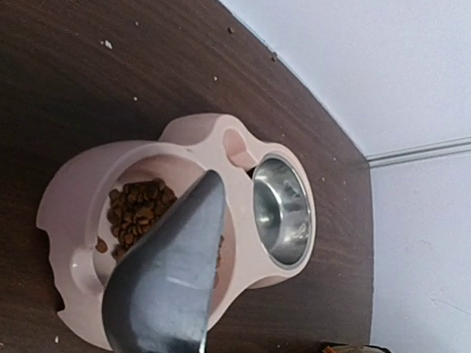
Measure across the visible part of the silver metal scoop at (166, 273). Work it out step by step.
True size ~ 3.0 cm
Edges: (117, 266), (213, 281)
Size in the image = sqrt((213 - 117)**2 + (281 - 266)**2) = 97 px
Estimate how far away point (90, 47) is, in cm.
23.6
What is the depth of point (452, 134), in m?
0.619
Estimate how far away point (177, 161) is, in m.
0.231
